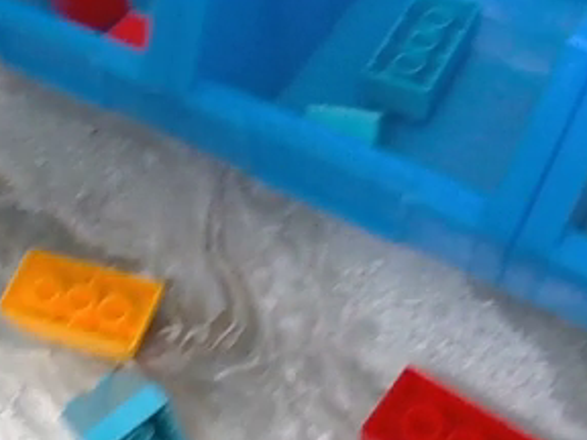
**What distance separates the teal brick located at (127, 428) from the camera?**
25.4 centimeters.

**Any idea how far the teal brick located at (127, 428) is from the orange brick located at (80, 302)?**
8.0 centimeters.

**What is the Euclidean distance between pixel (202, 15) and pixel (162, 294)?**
11.1 centimeters.

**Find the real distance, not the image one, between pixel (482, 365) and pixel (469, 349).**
0.8 centimeters.

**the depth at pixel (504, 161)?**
37.3 centimeters.

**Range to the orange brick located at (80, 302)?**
31.9 centimeters.

